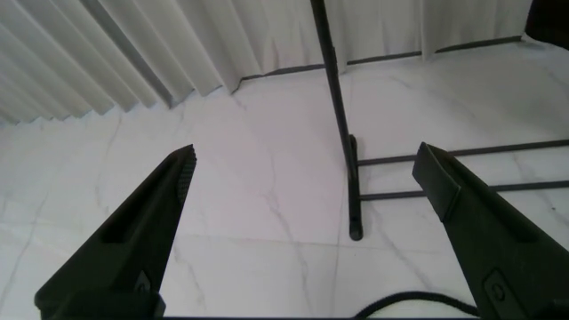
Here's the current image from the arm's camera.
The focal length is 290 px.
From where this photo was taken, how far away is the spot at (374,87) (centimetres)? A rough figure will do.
127 centimetres
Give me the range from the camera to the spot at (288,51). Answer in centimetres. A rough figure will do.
142 centimetres
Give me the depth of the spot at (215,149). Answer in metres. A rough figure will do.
1.32 metres
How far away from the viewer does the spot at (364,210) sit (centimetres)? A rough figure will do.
93 centimetres
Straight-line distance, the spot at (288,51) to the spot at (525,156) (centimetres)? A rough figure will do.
104 centimetres
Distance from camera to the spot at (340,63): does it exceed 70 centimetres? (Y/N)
Y
